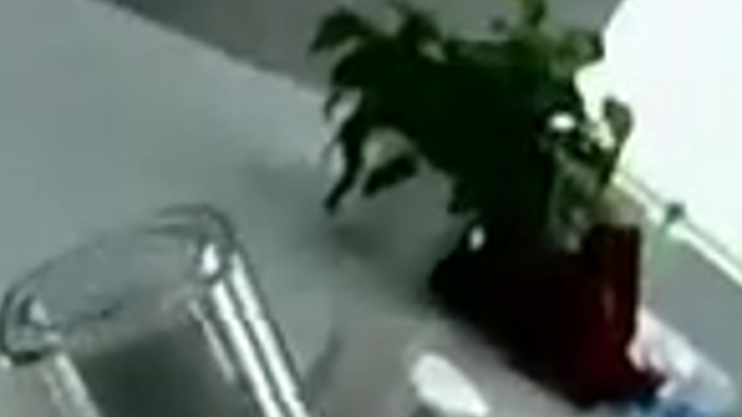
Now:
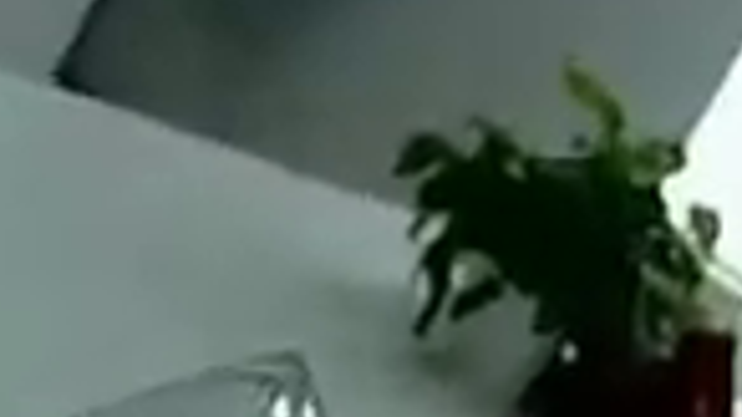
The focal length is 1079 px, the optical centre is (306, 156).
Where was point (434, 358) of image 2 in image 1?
[347, 233]
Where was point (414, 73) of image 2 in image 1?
out of view
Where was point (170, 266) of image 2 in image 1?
[87, 127]
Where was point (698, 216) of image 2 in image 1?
[611, 109]
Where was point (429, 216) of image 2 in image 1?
[343, 93]
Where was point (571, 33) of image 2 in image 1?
out of view
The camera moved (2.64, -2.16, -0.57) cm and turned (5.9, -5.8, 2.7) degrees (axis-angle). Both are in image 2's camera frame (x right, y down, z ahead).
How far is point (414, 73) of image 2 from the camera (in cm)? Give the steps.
Match in image 1: out of view, so can't triangulate
Depth by eye ≈ 318.7 cm
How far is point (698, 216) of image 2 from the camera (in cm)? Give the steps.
Match in image 1: (611, 109)
Lens distortion: too large to triangulate
Depth by eye ≈ 123.1 cm
